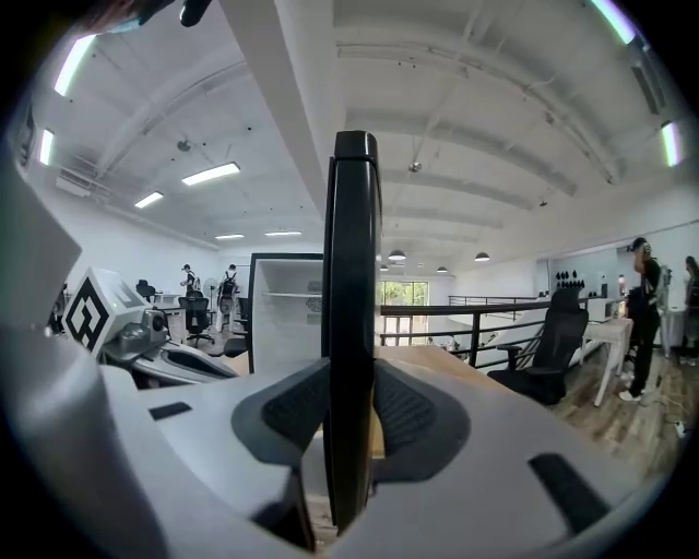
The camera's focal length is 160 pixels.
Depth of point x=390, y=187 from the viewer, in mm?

3701 mm

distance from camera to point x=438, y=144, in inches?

86.7 in

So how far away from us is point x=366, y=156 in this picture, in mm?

109 mm

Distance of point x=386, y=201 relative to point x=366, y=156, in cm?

482.9 cm

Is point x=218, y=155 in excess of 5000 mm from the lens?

nope

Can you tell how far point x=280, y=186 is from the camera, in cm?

370.0 cm

